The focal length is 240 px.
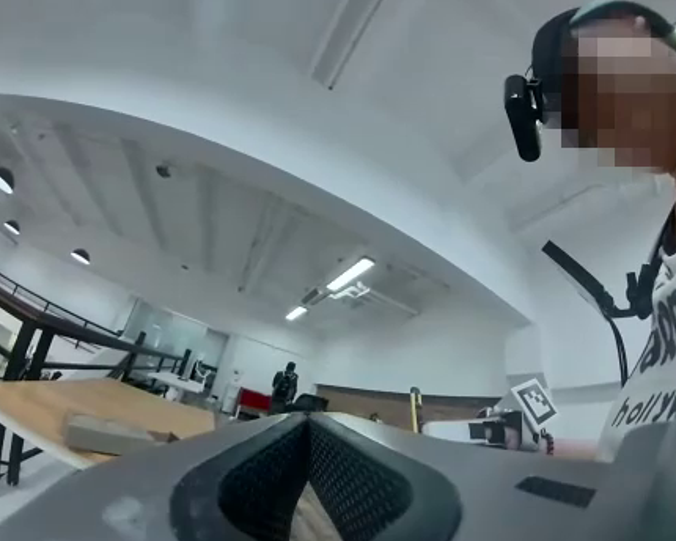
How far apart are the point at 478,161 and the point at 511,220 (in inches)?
37.89

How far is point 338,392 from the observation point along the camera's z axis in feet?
17.399

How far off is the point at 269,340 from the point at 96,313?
16.665 feet

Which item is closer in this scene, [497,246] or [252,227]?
[497,246]

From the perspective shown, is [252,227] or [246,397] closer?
[252,227]

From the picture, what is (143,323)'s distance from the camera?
202.77 inches

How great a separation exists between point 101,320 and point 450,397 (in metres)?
8.169

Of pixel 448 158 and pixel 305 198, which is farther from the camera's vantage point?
pixel 448 158

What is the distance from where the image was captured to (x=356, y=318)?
6.042m

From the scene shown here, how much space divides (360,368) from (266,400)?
2.407m

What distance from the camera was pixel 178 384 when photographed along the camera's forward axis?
2.243m

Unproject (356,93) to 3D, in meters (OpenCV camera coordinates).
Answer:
(0.210, -1.650, 1.997)

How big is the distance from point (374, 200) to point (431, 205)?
60.6 cm

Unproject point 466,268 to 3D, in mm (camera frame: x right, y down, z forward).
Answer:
(992, -32, 1775)

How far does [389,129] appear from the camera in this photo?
79.75 inches

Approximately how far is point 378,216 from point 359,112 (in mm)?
1138

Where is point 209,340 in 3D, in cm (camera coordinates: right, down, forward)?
(-352.0, 191.0, 576.4)

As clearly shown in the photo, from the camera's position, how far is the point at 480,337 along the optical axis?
292.2 centimetres

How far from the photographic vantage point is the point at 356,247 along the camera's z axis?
159.42 inches

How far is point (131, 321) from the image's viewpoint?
16.366 ft

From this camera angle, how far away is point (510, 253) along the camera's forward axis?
7.705ft

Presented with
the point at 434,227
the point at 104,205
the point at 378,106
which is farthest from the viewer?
the point at 104,205

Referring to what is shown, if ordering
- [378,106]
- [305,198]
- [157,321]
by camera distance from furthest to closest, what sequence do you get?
1. [157,321]
2. [378,106]
3. [305,198]
